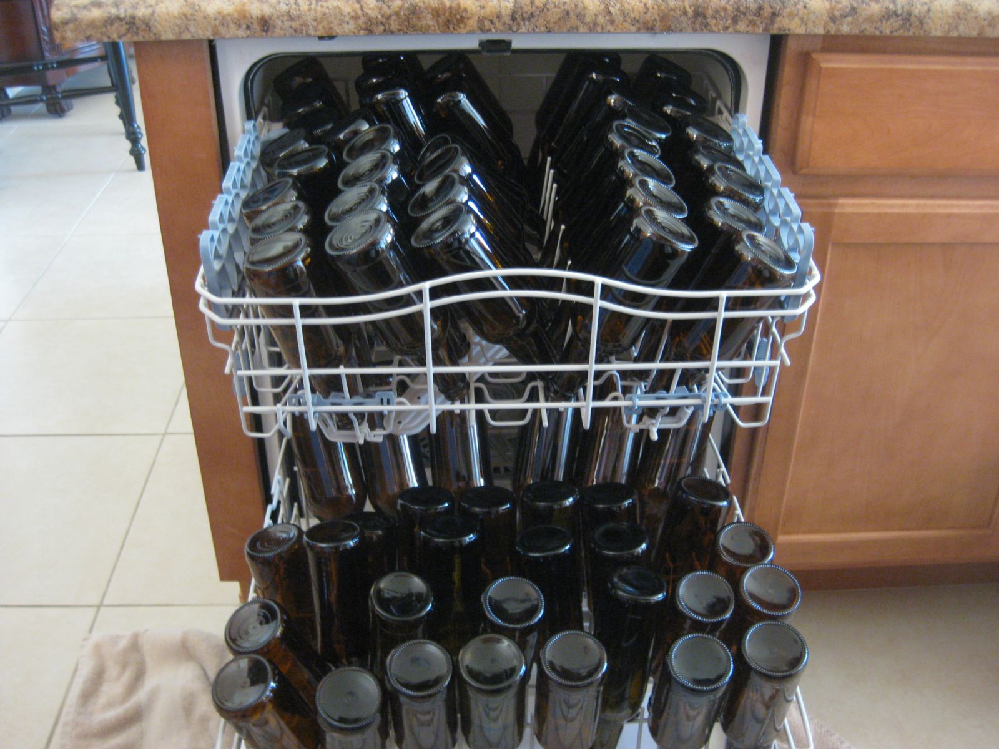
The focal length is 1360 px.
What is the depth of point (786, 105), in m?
1.491
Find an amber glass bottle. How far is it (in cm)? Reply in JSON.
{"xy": [482, 254], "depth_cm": 130.9}
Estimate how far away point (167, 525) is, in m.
2.112
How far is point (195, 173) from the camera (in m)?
1.494
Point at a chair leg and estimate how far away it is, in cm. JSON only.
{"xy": [126, 100], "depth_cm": 332.5}
